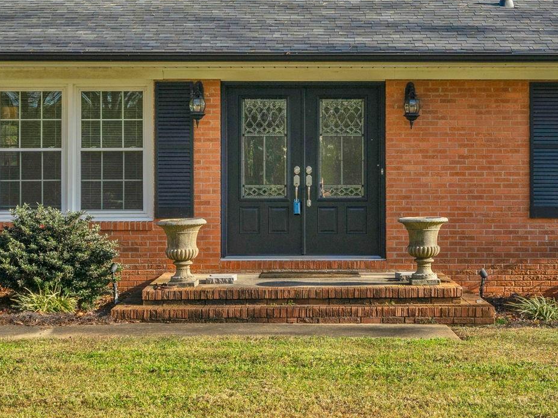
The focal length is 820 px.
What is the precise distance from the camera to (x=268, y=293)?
27.7 feet

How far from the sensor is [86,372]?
20.2 feet

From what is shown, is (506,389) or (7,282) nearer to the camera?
(506,389)

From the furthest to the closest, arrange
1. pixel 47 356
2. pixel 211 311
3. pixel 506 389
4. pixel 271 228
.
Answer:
1. pixel 271 228
2. pixel 211 311
3. pixel 47 356
4. pixel 506 389

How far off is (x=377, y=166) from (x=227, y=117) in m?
1.87

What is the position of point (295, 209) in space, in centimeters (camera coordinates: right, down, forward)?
(19, 0, 973)

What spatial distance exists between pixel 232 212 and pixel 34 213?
2226 millimetres

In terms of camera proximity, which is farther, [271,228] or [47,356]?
[271,228]

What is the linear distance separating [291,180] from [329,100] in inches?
41.9

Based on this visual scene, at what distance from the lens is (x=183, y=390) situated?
5653mm

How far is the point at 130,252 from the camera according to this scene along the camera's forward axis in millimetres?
9664

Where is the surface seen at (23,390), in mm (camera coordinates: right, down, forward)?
(-1731, 1222, 5706)

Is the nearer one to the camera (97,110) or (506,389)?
(506,389)

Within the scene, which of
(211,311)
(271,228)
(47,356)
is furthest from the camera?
(271,228)

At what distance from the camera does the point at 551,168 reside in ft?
31.0

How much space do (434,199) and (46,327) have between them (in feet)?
14.7

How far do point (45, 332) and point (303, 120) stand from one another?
150 inches

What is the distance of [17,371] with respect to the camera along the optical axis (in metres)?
6.20

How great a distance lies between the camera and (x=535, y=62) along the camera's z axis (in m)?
9.01

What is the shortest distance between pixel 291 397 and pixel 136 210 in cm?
484

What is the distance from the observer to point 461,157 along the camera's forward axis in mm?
9492

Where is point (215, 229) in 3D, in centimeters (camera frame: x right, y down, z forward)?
(-74, 23, 960)

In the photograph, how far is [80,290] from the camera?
9.02 metres
